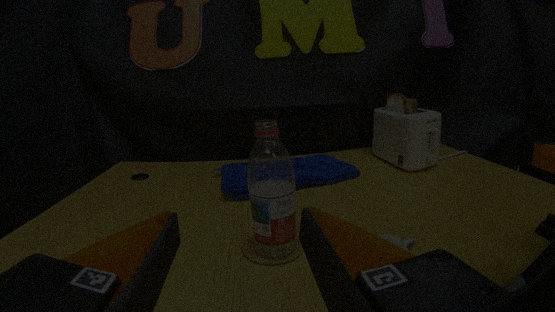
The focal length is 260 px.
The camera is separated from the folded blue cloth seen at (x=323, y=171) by 61.1 cm.
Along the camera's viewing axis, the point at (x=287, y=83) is 71.9 cm out.
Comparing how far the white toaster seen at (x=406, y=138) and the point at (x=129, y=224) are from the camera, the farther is the white toaster seen at (x=406, y=138).
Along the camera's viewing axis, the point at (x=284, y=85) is 72.1 cm out.
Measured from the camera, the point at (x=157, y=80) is 68.3 cm away.
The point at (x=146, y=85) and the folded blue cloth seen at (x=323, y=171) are 58.8 cm apart.
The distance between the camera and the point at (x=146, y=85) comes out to 68.1 cm.
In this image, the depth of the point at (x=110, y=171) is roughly 64.4 cm.
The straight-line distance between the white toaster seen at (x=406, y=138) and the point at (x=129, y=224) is 64.4 cm.
